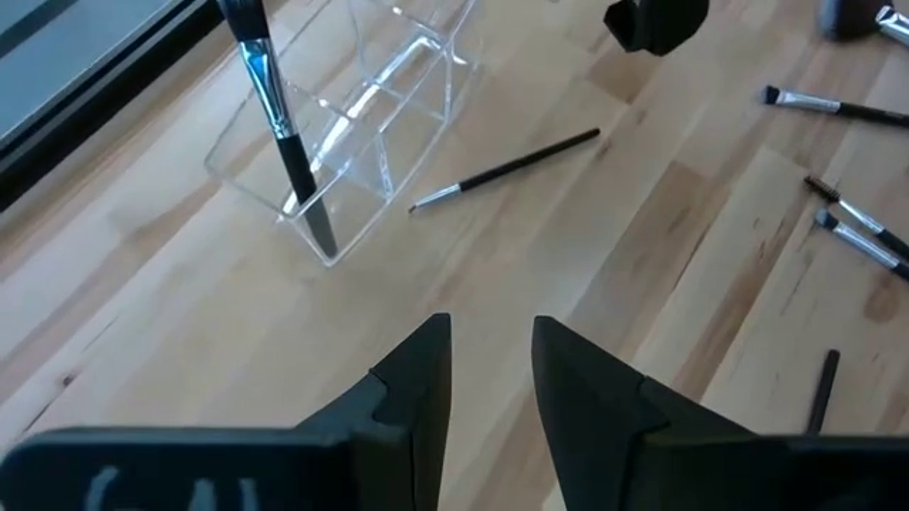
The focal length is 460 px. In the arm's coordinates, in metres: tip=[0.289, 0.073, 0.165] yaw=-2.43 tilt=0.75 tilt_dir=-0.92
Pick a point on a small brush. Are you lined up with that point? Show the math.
Small brush: pixel (825, 219)
Going straight down, the gripper lands at: (462, 405)
Gap right in the picture: about 0.233 m
Gap up in the picture: about 0.113 m
Picture right, in the arm's axes = (cos(yaw), sin(yaw)) = (cos(-2.43), sin(-2.43)) = (-0.757, -0.653)
Picture up, in the arm's axes = (-sin(yaw), cos(yaw)) = (0.653, -0.757)
Move = gap right * picture right + gap up * picture up = 0.233 * (-0.757, -0.653) + 0.113 * (0.653, -0.757) = (-0.103, -0.238) m
New position = tip + move = (0.289, 0.073) + (-0.103, -0.238) = (0.186, -0.165) m
Distance to move = sqrt((-0.103)^2 + (-0.238)^2) = 0.259 m
Lined up (within 0.02 m)? 0.259 >= 0.02, so no
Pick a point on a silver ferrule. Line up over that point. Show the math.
Silver ferrule: pixel (257, 50)
Going straight down, the gripper lands at: (462, 405)
Gap right in the picture: about -0.099 m
Gap up in the picture: about 0.144 m
Picture right, in the arm's axes = (cos(yaw), sin(yaw)) = (cos(-2.43), sin(-2.43)) = (-0.757, -0.653)
Picture up, in the arm's axes = (-sin(yaw), cos(yaw)) = (0.653, -0.757)
Move = gap right * picture right + gap up * picture up = -0.099 * (-0.757, -0.653) + 0.144 * (0.653, -0.757) = (0.169, -0.044) m
New position = tip + move = (0.289, 0.073) + (0.169, -0.044) = (0.458, 0.029) m
Distance to move = sqrt(0.169^2 + (-0.044)^2) = 0.175 m
Lined up already (within 0.02 m)? 0.175 >= 0.02, so no
